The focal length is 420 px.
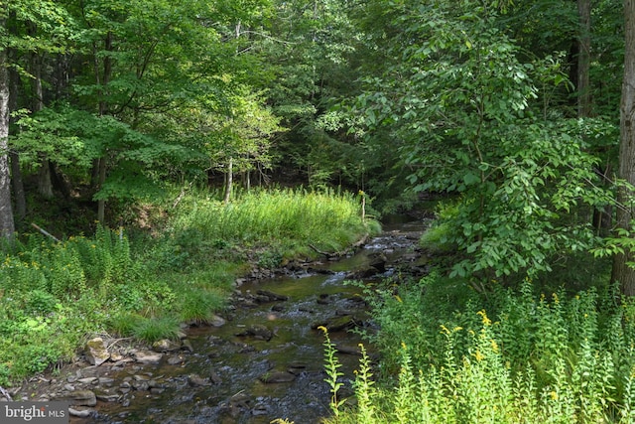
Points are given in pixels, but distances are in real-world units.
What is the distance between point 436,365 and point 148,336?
4772 millimetres

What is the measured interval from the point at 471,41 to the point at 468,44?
1.11ft

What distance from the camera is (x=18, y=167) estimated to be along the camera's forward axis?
33.0 feet

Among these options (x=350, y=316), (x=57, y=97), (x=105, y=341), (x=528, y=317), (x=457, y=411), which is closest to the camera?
(x=457, y=411)

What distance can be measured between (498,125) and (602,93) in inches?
121

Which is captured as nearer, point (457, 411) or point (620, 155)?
point (457, 411)

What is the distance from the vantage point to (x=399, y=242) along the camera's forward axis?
55.3 feet

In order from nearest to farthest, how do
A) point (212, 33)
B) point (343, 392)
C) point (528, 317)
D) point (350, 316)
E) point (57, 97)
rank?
point (528, 317) → point (343, 392) → point (350, 316) → point (212, 33) → point (57, 97)

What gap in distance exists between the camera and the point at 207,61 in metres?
9.86

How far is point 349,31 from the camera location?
826 inches

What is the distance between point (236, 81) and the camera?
33.9 ft

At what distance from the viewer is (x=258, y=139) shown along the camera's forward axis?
16969 millimetres

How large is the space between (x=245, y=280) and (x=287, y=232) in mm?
3353

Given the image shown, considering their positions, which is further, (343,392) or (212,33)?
(212,33)

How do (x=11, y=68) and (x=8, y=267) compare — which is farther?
(x=11, y=68)

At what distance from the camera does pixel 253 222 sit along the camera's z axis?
43.9ft

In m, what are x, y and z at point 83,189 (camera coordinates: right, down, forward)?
(-7.92, -0.77, 14.08)

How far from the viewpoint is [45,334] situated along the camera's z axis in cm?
600

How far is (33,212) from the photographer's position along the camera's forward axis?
37.1ft

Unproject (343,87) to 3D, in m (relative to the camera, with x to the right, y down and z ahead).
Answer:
(1.58, -7.46, 24.97)

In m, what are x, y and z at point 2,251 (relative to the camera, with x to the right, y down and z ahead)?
(-6.08, 0.77, 8.02)

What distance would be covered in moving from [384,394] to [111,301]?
5.38 m

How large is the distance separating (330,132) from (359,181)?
3.70m
